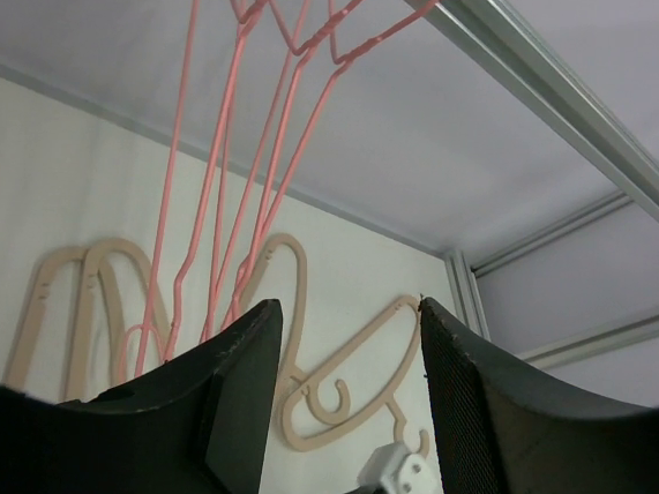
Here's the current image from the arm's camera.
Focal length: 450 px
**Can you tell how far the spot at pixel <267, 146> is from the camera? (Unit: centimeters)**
75.7 cm.

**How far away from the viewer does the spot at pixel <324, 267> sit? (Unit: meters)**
0.792 m.

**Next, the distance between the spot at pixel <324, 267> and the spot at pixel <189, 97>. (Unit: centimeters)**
34.5 cm.

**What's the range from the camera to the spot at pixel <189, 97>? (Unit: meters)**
0.663 m.

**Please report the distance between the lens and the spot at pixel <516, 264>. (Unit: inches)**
42.5 in.

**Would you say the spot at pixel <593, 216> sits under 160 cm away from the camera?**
Yes.

